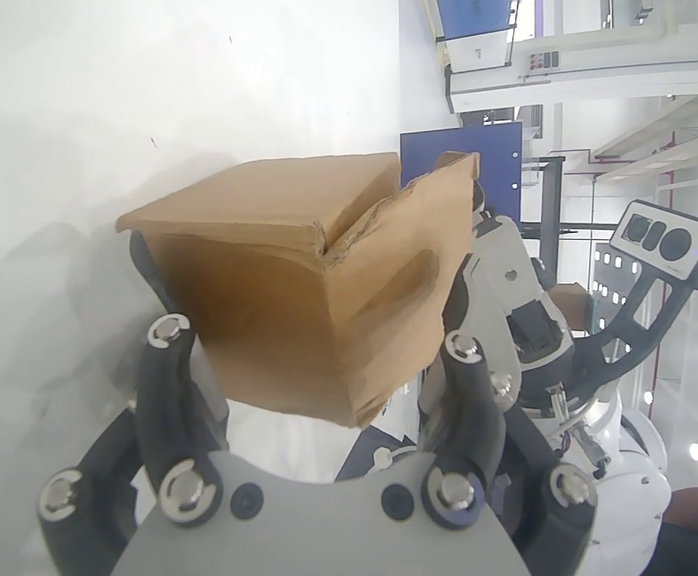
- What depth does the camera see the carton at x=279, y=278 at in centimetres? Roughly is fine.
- about 10 cm
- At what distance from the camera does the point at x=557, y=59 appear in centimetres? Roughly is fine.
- about 453 cm
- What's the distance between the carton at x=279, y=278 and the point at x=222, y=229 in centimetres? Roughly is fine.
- about 2 cm
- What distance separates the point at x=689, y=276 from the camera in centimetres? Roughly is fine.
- about 18 cm
